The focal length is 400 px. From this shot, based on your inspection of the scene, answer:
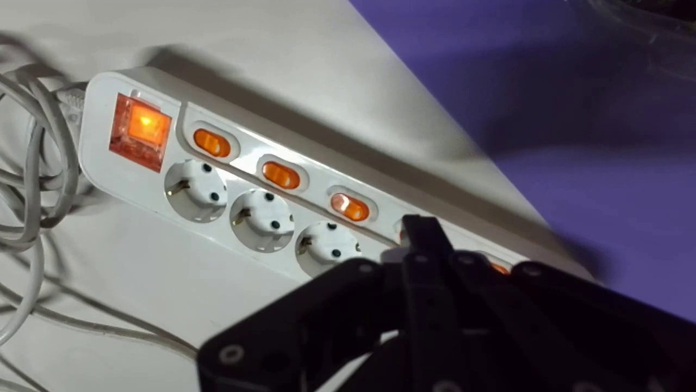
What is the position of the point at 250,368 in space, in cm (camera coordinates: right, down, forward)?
(-2.1, 3.5, 8.3)

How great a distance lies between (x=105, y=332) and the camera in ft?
1.044

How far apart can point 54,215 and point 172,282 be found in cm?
9.2

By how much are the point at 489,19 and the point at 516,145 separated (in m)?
0.070

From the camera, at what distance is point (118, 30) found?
246 millimetres

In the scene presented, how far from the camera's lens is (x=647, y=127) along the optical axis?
21.4 centimetres

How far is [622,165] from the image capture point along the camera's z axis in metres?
0.223

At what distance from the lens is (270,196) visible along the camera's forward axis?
9.68 inches

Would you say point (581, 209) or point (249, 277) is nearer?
point (581, 209)

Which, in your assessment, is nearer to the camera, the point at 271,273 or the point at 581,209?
the point at 581,209

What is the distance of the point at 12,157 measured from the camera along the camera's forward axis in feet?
0.963

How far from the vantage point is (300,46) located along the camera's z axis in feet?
0.755

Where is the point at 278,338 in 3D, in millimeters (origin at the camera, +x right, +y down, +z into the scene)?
(-16, 32, 91)

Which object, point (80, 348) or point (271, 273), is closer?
point (271, 273)

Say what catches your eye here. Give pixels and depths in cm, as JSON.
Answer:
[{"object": "long white plastic power strip", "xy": [315, 190], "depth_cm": 22.1}, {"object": "orange switch", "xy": [351, 208], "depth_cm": 21.8}]

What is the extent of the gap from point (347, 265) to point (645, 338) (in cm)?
7.7

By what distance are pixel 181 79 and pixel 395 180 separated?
0.483ft

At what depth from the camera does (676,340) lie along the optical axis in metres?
0.092
